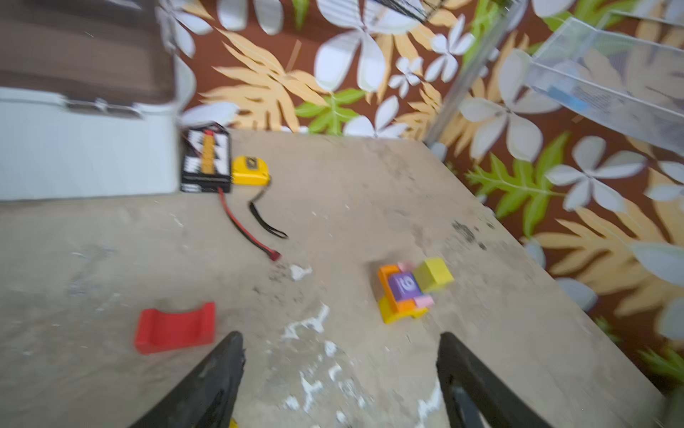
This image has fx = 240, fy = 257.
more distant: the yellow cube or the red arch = The yellow cube.
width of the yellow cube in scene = 4.1 cm.
